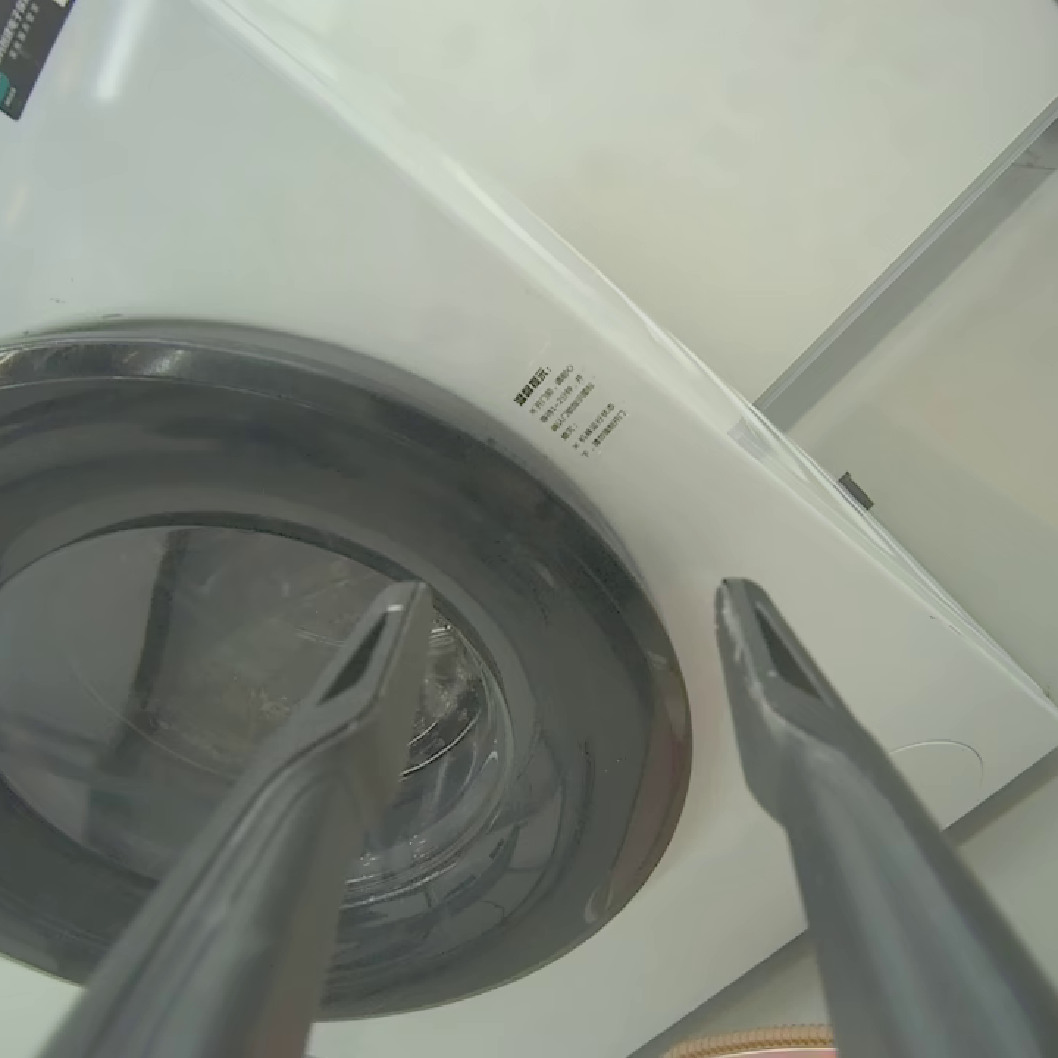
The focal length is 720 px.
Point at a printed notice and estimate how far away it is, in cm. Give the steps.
Location: (562, 398)
Opposite edges: (532, 375), (610, 435)
Span in the image = √((610 − 532)² + (435 − 375)²) = 98 px
Physical span ≈ 4.8 cm
Distance = focal length × physical span ÷ span in the image = 720 × 4.8 ÷ 98 = 35.3 cm
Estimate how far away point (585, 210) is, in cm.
86.3
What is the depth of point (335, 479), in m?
0.321
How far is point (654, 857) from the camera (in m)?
0.463
